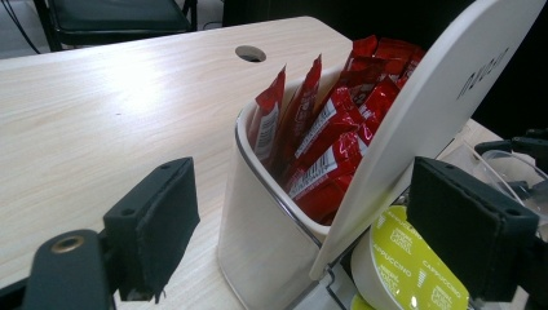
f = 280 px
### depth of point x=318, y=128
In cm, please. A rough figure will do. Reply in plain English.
The estimated depth of point x=318, y=128 from the camera is 13 centimeters.

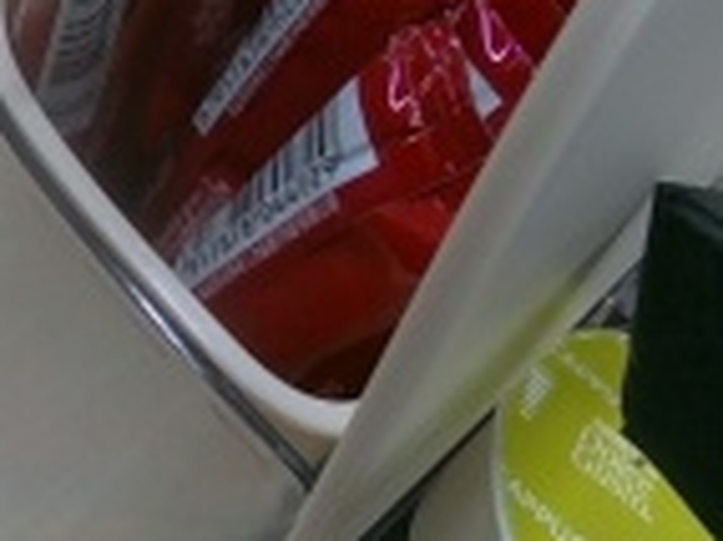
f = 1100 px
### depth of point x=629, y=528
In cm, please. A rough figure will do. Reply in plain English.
The estimated depth of point x=629, y=528 from the camera is 14 centimeters.

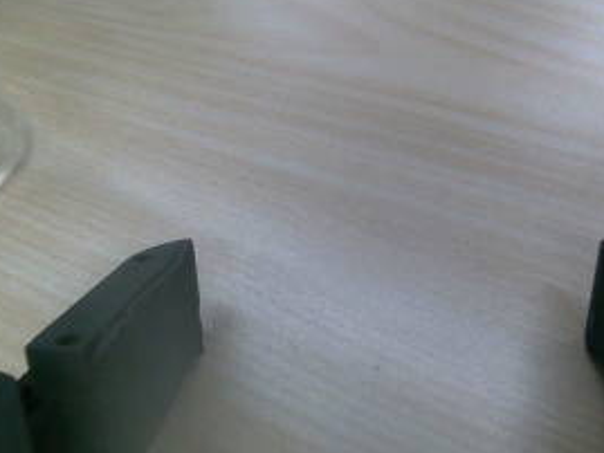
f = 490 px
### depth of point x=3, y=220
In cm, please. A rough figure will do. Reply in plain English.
The estimated depth of point x=3, y=220 from the camera is 15 centimeters.

